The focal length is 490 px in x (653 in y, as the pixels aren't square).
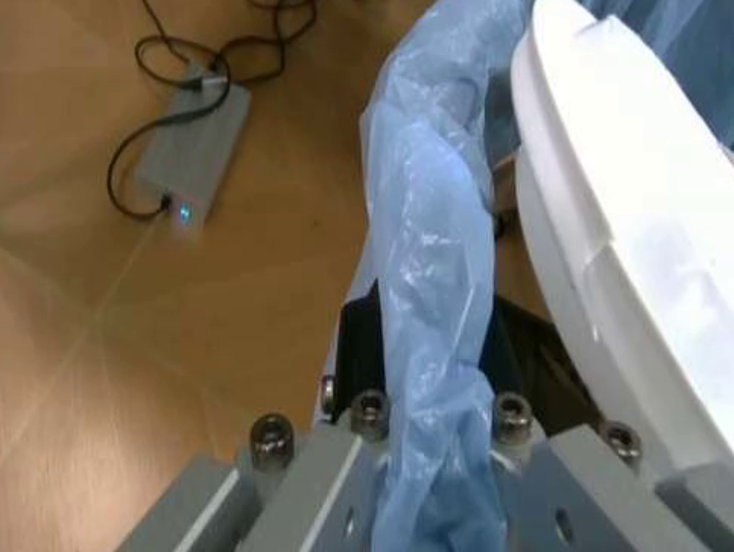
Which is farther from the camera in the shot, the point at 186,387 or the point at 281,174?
the point at 281,174

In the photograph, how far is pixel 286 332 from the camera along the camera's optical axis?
3.051 feet

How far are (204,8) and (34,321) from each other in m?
0.662

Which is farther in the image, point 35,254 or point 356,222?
point 356,222

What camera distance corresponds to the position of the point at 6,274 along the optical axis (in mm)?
802

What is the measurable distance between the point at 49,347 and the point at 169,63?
521 millimetres

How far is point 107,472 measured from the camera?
0.745 m

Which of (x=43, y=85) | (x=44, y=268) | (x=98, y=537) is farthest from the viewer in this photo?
(x=43, y=85)

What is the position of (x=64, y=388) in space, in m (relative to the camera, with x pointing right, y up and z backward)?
(-0.469, -0.131, -0.768)

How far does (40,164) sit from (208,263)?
12.62 inches

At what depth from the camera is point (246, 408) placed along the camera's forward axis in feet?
2.789

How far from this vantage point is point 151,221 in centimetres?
92.0

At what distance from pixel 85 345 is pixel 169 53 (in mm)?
526

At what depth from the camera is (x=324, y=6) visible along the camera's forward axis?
4.295 ft

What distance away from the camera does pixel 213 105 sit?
39.94 inches

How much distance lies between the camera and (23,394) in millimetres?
746

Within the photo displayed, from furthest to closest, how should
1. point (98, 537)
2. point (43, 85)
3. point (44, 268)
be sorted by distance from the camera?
point (43, 85) → point (44, 268) → point (98, 537)

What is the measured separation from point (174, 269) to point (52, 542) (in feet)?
1.210

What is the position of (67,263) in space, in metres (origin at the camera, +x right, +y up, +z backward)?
(-0.506, 0.015, -0.840)

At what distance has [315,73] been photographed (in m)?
1.207

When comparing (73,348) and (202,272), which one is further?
(202,272)

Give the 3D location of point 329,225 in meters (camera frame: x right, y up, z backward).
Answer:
(-0.078, 0.079, -1.052)

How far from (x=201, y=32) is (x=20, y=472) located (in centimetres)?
76.7
